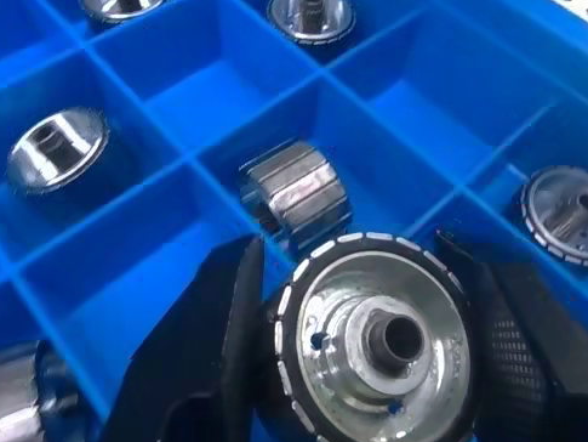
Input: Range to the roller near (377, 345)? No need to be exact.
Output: Approximately 0.08 meters.
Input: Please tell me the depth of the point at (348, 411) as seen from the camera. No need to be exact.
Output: Approximately 0.08 meters.
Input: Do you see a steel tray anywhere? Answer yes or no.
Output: No.
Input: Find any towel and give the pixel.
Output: I can't see the towel here.
